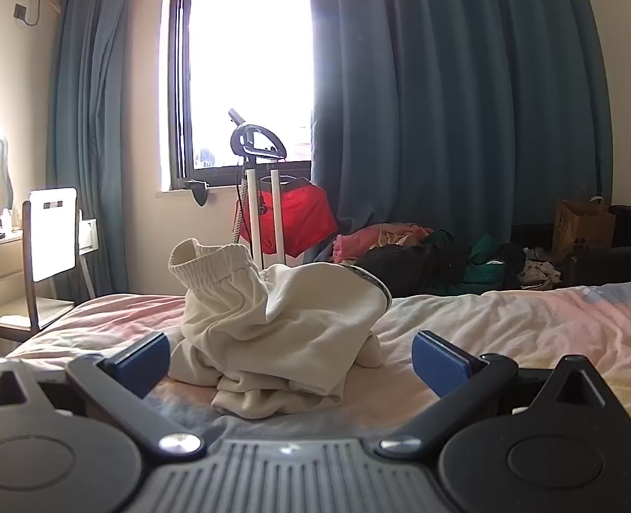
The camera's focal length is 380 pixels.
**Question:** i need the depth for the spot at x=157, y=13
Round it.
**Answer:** 1.67 m

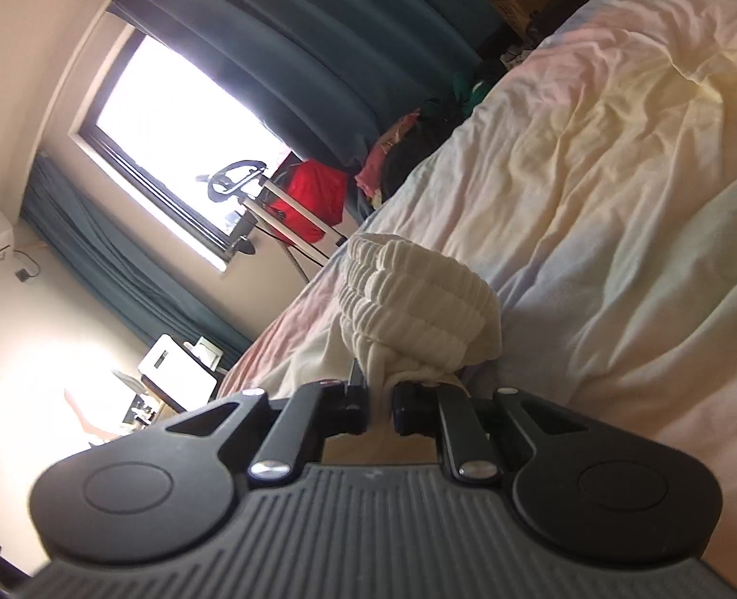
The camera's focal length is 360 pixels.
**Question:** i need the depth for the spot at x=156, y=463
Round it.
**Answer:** 0.05 m

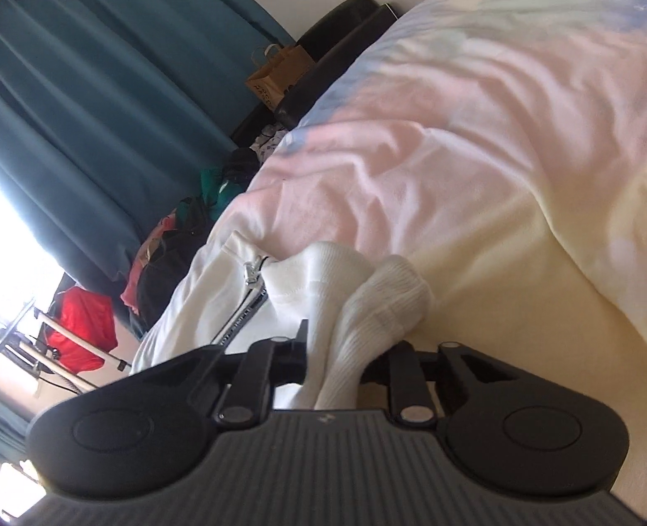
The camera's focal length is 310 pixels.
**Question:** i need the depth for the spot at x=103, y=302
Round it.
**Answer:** 0.93 m

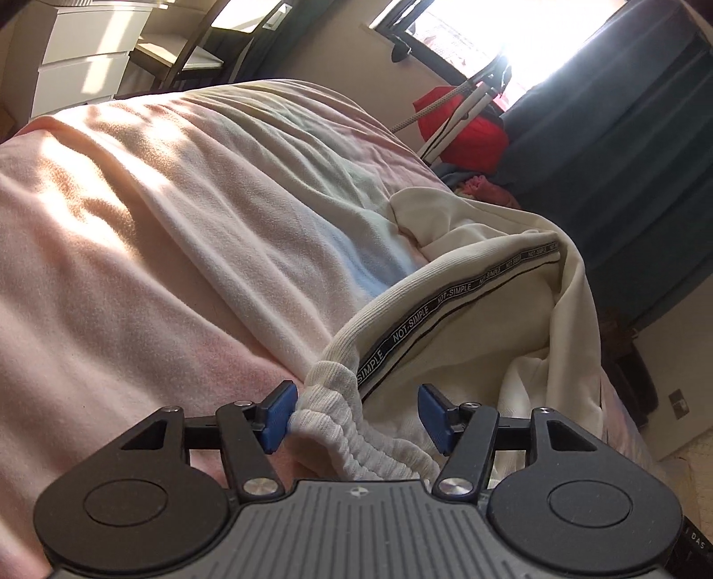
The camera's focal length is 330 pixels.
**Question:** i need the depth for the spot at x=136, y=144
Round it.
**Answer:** 0.18 m

